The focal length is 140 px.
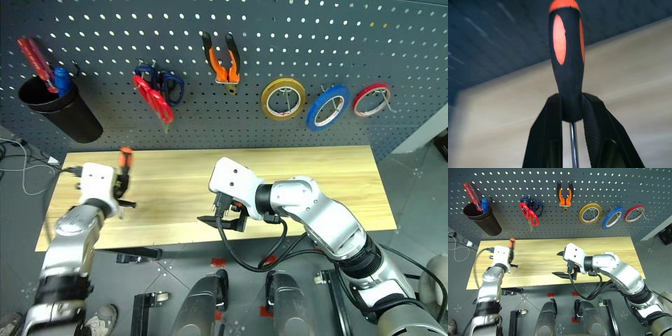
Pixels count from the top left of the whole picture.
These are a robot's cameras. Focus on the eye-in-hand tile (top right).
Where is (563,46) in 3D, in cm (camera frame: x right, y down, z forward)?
(0.2, -2.3, 8.2)

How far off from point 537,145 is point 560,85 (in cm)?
4.1

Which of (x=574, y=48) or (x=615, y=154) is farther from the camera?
(x=574, y=48)

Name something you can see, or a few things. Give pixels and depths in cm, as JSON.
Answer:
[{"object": "handle", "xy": [566, 59], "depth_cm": 8.4}]

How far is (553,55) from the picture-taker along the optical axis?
8.7 cm

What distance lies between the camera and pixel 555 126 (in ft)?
0.209

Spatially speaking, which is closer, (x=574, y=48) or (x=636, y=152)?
(x=636, y=152)

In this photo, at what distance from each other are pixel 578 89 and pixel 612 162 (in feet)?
0.142

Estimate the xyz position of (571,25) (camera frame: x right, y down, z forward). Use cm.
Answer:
(0.7, -3.5, 8.1)

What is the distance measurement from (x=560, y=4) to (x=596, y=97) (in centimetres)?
5.9

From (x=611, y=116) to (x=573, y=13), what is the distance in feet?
0.203

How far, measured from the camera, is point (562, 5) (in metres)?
0.081

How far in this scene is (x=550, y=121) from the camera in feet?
0.219

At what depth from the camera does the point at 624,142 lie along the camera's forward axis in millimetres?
61

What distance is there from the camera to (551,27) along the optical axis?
84 mm

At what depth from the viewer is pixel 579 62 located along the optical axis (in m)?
0.084

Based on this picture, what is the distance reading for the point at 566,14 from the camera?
0.263 feet
